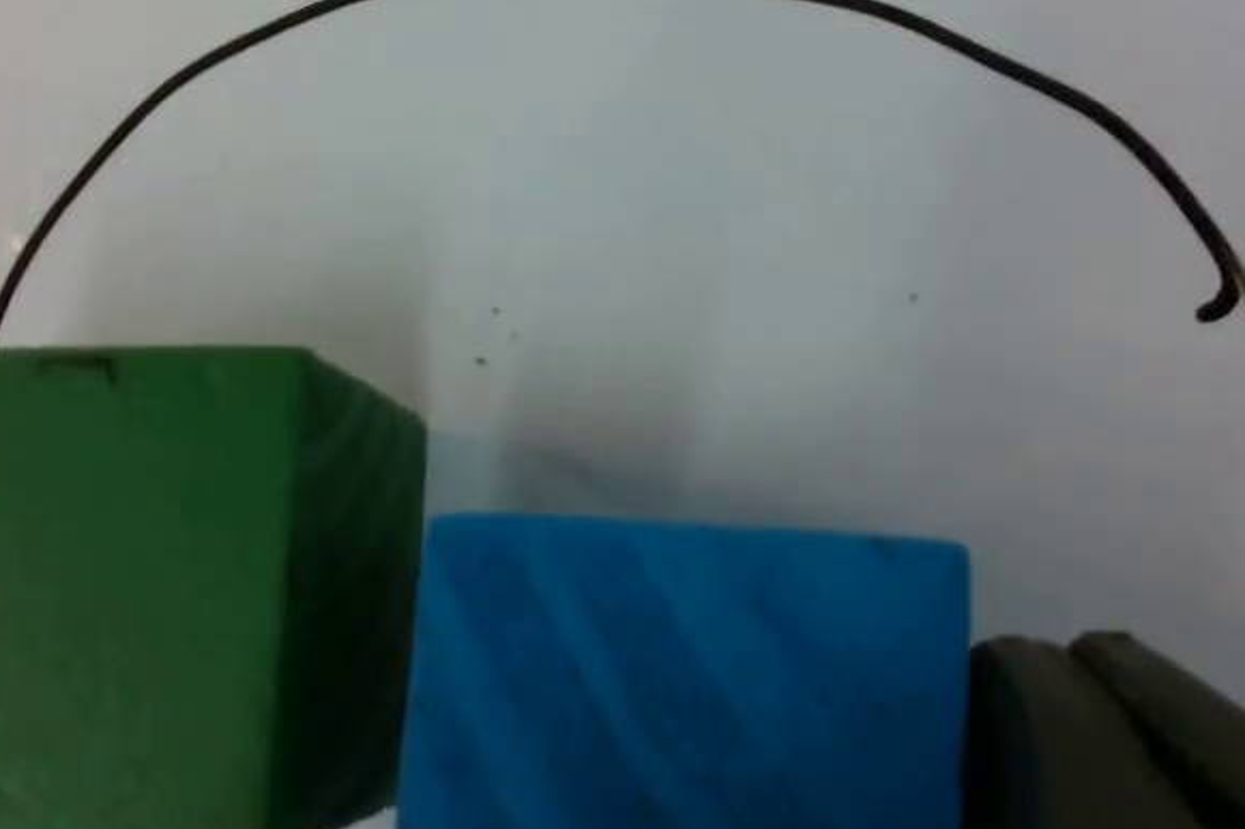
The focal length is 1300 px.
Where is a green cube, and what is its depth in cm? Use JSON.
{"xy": [106, 598], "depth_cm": 12.5}
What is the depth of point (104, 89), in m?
0.20
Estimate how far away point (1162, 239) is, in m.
0.17
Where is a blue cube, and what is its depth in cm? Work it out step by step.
Pixel: (687, 684)
Edges: (415, 686), (967, 686)
Apparent size = 967 - 415 = 552 px
True size ~ 4.8 cm
Depth = focal length * true size / apparent size = 1300 * 4.8 / 552 = 11.3 cm
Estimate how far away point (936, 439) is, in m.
0.17
